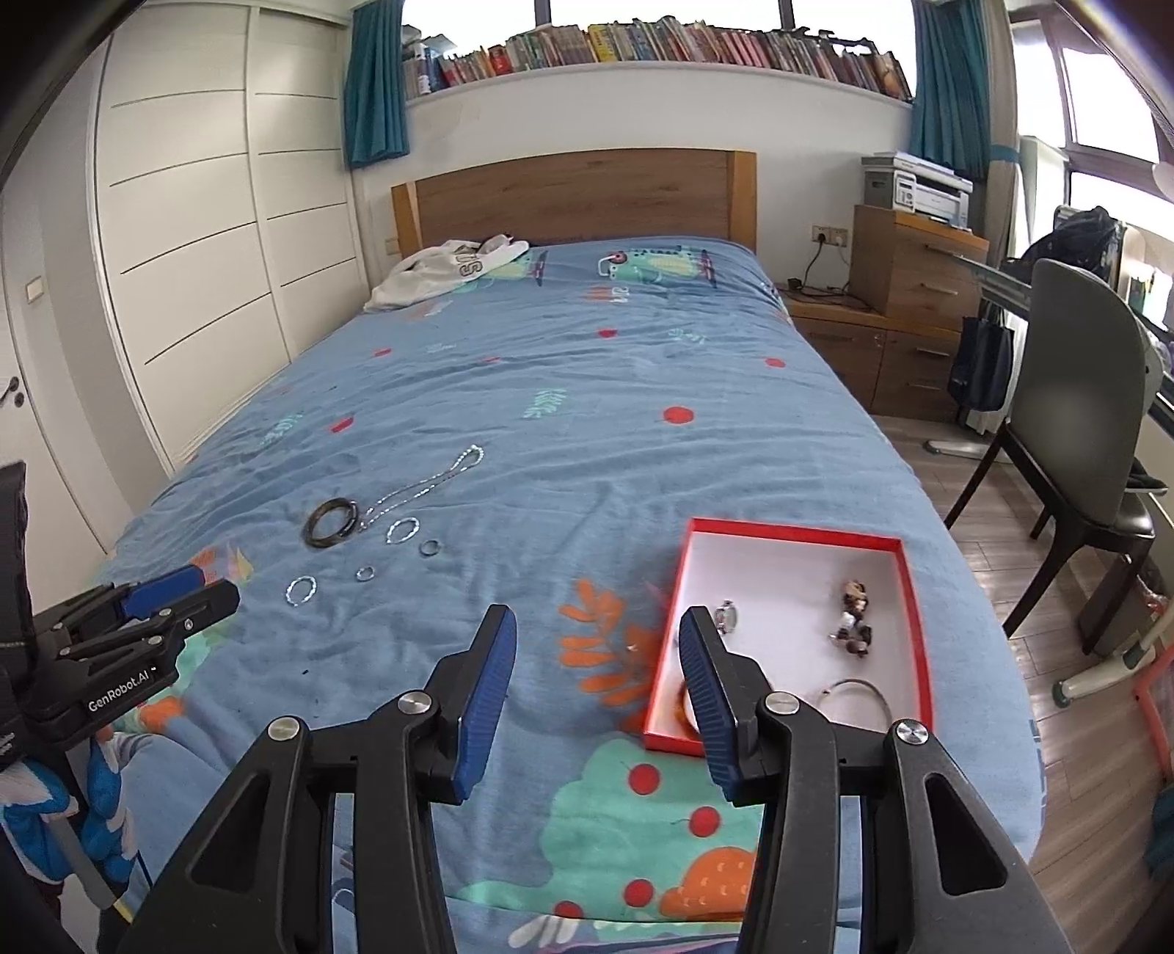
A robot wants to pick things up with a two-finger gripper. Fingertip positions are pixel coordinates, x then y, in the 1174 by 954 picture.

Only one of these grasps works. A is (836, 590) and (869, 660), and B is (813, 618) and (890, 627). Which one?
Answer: A

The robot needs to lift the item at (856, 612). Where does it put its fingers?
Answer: [[850, 578], [855, 660]]

